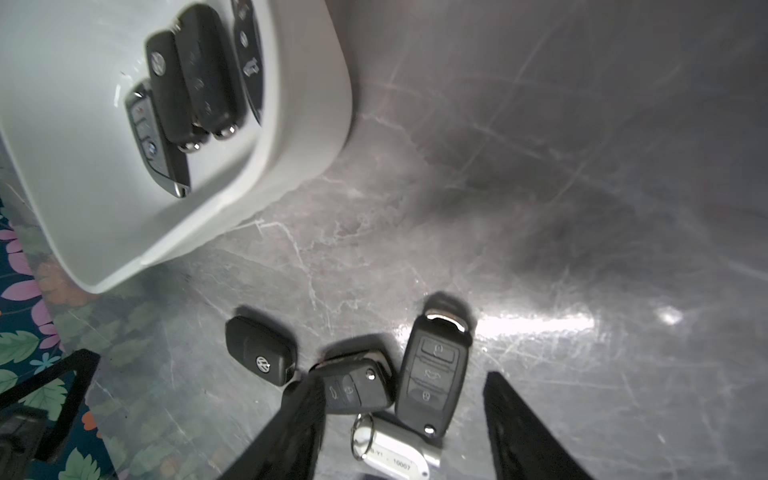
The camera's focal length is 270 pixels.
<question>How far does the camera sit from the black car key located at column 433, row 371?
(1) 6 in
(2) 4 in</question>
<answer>1</answer>
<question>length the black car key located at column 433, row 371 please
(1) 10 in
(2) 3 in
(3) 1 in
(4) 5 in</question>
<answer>2</answer>
